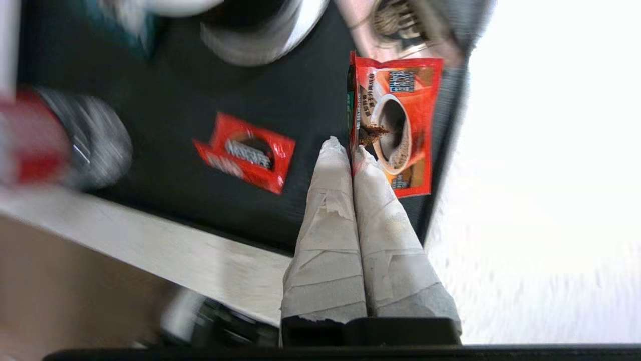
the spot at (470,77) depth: 0.22 m
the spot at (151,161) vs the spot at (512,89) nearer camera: The spot at (512,89)
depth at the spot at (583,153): 0.20 m
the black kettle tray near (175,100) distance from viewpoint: 0.26 m
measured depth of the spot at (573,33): 0.20 m
